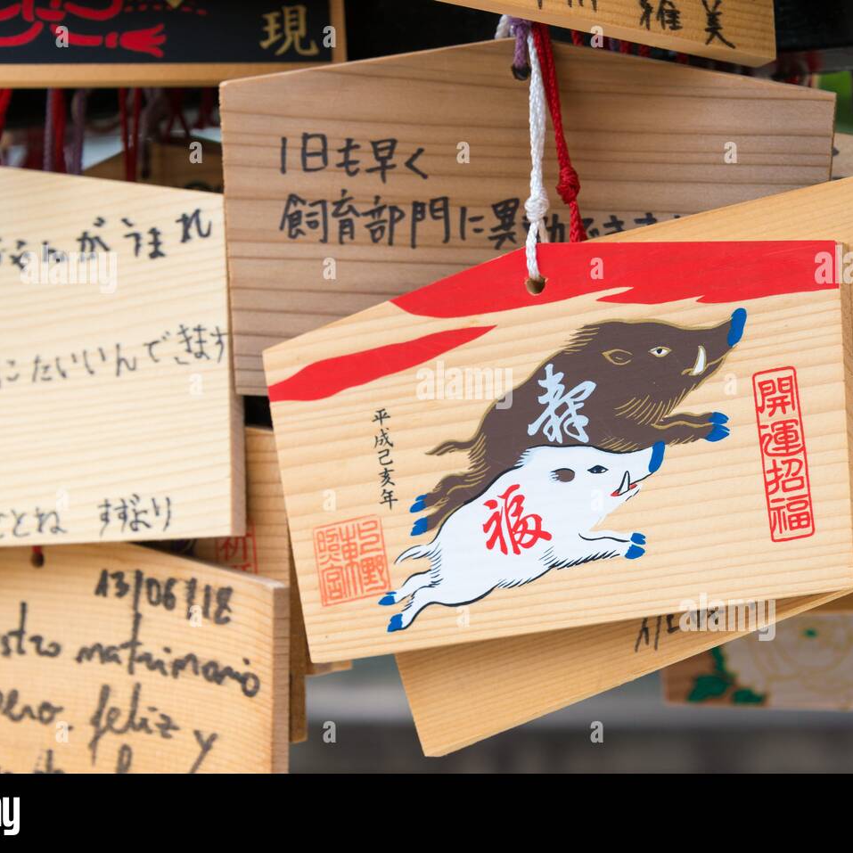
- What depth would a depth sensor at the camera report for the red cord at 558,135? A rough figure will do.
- approx. 16 inches
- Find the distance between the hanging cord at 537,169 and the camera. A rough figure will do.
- approx. 16 inches
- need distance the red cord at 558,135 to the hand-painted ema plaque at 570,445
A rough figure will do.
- approx. 3 inches
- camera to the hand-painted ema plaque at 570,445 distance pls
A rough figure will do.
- approx. 15 inches
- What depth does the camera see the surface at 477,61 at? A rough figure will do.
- approx. 16 inches
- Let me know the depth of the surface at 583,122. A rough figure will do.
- approx. 16 inches
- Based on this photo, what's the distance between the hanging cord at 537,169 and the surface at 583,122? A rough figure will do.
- approx. 1 inch
